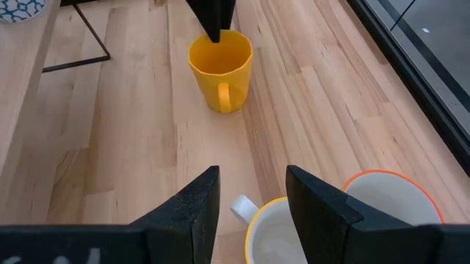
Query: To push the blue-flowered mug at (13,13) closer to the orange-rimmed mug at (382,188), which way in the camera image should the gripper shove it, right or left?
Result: right
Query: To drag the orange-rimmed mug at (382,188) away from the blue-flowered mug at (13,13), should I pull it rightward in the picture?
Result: yes
